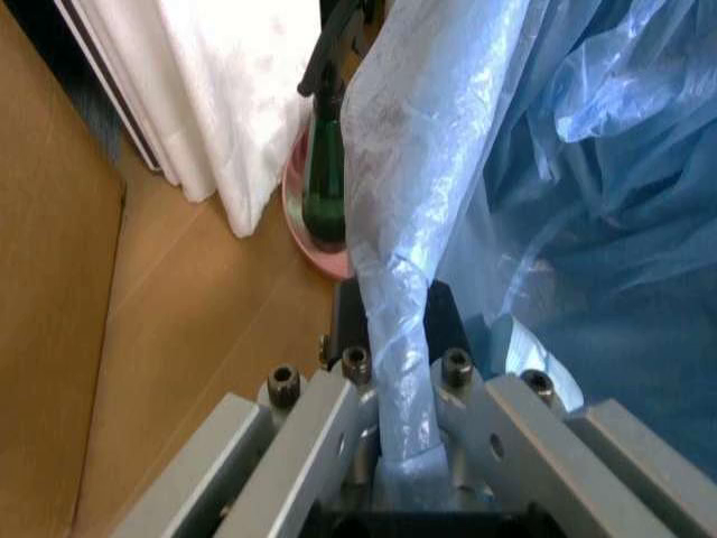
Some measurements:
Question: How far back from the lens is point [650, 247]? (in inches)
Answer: 8 inches or so.

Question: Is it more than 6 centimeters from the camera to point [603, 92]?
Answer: Yep

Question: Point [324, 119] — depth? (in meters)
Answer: 0.35 meters or so.

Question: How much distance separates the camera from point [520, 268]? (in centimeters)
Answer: Estimated at 25 centimeters.

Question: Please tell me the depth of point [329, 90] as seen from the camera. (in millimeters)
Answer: The depth is 326 millimeters.

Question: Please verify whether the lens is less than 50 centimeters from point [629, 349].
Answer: Yep

